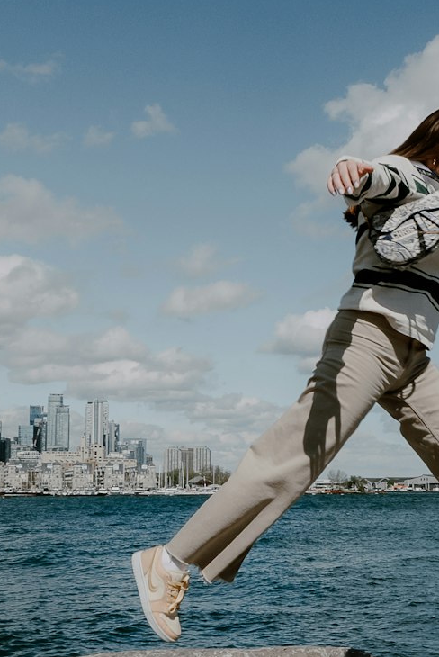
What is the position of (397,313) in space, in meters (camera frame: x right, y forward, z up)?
(0.79, 3.90, 0.06)

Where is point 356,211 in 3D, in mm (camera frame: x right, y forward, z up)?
(619, 3987, 521)

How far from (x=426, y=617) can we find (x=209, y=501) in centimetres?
1487

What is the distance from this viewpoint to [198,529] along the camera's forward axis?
400 cm

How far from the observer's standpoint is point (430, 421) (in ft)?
13.6

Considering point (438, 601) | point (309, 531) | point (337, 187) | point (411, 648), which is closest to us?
point (337, 187)

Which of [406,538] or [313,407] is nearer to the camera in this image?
[313,407]

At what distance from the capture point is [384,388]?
402cm

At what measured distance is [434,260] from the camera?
3.96 metres

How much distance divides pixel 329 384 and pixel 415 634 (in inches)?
508

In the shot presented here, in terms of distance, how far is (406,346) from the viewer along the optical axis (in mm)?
3960

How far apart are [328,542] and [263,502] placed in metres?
41.6

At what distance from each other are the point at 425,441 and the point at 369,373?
1.74ft

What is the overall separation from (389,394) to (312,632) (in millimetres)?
12996

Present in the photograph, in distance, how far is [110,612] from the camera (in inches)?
743

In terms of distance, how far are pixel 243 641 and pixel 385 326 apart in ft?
39.9

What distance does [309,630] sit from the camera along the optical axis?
53.5ft

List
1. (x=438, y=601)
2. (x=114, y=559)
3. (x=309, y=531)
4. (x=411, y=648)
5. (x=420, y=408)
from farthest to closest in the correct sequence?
(x=309, y=531) → (x=114, y=559) → (x=438, y=601) → (x=411, y=648) → (x=420, y=408)

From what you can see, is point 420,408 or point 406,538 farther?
point 406,538

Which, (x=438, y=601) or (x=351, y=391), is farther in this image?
(x=438, y=601)

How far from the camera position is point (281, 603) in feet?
65.8

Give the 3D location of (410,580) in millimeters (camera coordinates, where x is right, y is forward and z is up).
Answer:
(5401, 24880, -7096)

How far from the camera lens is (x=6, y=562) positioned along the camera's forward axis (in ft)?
111
